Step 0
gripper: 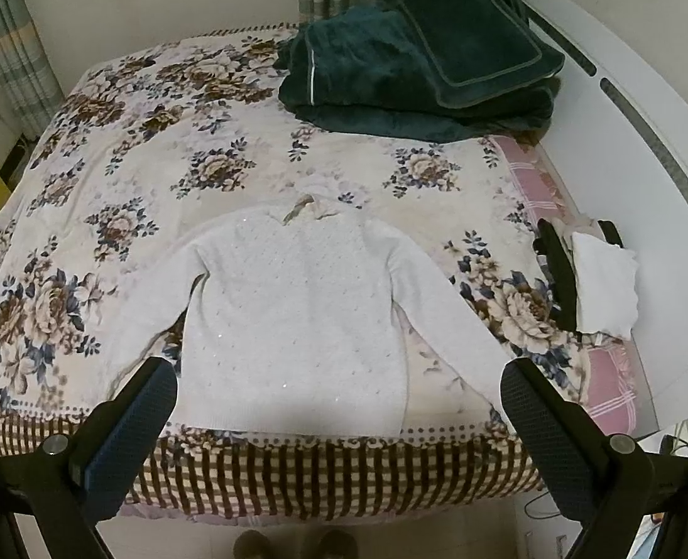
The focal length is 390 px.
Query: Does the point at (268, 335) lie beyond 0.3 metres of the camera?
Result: Yes
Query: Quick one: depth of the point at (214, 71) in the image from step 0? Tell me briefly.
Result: Roughly 1.194 metres.
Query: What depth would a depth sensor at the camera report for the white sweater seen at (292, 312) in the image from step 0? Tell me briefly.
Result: I'd say 0.776 metres.
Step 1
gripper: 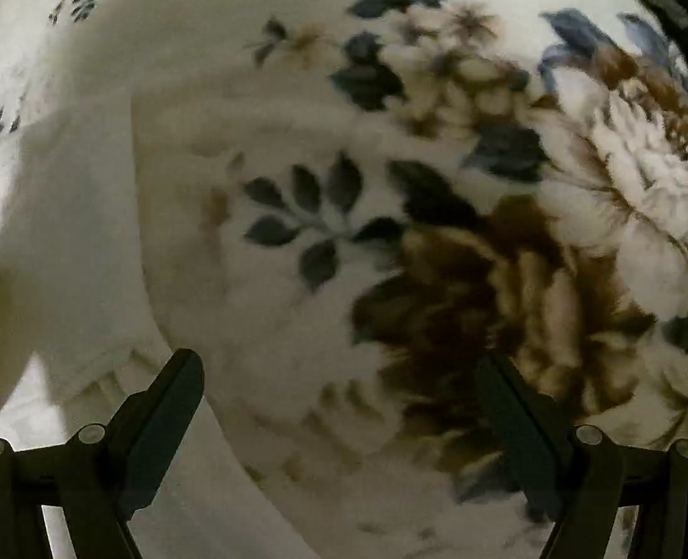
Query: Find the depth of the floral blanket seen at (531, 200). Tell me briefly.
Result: Estimated at 0.198 metres.
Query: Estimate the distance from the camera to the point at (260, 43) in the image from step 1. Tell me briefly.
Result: Estimated at 0.218 metres.
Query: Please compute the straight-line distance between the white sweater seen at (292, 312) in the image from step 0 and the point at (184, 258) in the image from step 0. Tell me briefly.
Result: That's roughly 0.287 metres.
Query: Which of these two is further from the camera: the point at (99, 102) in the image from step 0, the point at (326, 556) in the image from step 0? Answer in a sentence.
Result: The point at (99, 102) in the image from step 0 is further.
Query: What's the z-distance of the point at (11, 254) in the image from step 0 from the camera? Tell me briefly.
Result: It's 0.804 metres away.
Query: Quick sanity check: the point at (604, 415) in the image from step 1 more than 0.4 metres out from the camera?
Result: No
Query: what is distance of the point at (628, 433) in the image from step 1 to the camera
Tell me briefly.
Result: Maybe 0.180 metres.
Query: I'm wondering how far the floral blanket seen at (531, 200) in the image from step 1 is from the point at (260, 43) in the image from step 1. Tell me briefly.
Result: approx 0.200 metres
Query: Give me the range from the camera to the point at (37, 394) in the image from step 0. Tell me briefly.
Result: Roughly 0.630 metres.
